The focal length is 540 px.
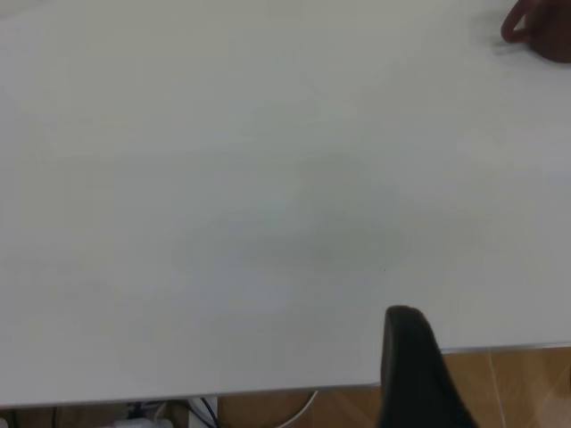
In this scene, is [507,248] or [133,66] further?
[133,66]

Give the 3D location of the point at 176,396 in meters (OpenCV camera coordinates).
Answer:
(-0.093, 0.142, 0.445)

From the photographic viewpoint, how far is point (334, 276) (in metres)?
0.49

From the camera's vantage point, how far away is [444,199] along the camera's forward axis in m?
0.52

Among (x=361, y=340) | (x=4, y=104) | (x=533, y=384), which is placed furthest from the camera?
(x=533, y=384)

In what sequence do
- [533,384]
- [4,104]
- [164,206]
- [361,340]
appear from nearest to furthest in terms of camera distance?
[361,340]
[164,206]
[4,104]
[533,384]

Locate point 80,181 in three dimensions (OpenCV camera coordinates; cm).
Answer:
(-20.5, -3.8, 53.6)

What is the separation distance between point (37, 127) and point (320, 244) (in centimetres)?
31.7

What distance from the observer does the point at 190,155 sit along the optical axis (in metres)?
0.55

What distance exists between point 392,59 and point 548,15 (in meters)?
0.16

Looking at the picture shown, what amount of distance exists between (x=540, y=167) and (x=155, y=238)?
37.3 cm

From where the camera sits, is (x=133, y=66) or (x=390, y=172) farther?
(x=133, y=66)

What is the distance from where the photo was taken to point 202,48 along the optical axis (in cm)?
60.9

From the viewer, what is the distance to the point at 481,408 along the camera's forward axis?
1.33 m

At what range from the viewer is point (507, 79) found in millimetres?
580

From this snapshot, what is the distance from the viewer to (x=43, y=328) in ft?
1.55

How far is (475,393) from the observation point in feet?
4.42

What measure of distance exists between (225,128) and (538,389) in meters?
1.15

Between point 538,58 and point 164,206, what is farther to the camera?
point 538,58

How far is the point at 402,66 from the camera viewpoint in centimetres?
59.2

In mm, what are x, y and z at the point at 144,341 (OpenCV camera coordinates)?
(-125, 102, 466)

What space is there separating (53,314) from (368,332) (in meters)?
0.27

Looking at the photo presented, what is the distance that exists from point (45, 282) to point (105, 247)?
0.06m
